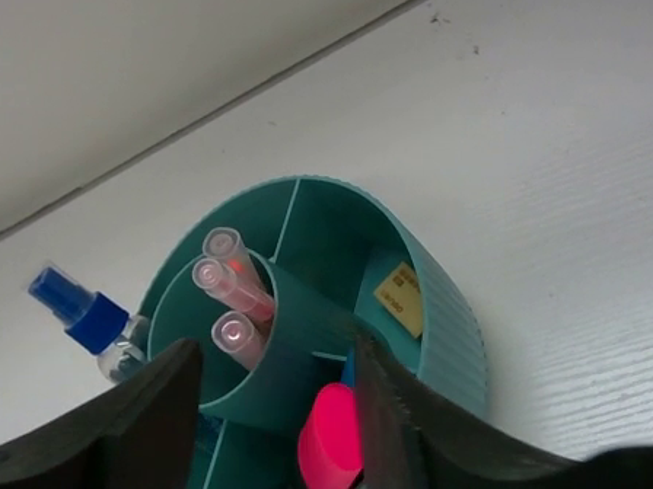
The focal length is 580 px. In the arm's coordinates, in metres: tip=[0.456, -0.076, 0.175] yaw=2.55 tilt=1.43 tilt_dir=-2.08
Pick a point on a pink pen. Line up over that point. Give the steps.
Pink pen: pixel (233, 335)
Where the gripper would land: (352, 391)
Error right in the image: about -0.028 m
Error up in the image: about 0.016 m
Image right, in the arm's axes = (cos(yaw), sin(yaw)) = (cos(2.55), sin(2.55)) = (-0.830, 0.558)
Image up, in the arm's axes = (-sin(yaw), cos(yaw)) = (-0.558, -0.830)
Move = error right * image right + error up * image up = -0.028 * (-0.830, 0.558) + 0.016 * (-0.558, -0.830) = (0.014, -0.029) m
Goal = tip + move = (0.456, -0.076) + (0.014, -0.029) = (0.470, -0.105) m
Length of the move = sqrt(0.014^2 + (-0.029)^2) = 0.032 m
Already lined up (within 0.02 m)? 0.032 >= 0.02, so no
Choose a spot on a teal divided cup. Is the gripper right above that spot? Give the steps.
Teal divided cup: pixel (325, 242)
Where the gripper would land: (352, 391)
Error right in the image: about -0.029 m
Error up in the image: about 0.089 m
Image right, in the arm's axes = (cos(yaw), sin(yaw)) = (cos(2.55), sin(2.55)) = (-0.830, 0.558)
Image up, in the arm's axes = (-sin(yaw), cos(yaw)) = (-0.558, -0.830)
Move = error right * image right + error up * image up = -0.029 * (-0.830, 0.558) + 0.089 * (-0.558, -0.830) = (-0.026, -0.090) m
Goal = tip + move = (0.456, -0.076) + (-0.026, -0.090) = (0.430, -0.166) m
Length of the move = sqrt((-0.026)^2 + (-0.090)^2) = 0.094 m
Lined up (within 0.02 m)? 0.094 >= 0.02, so no
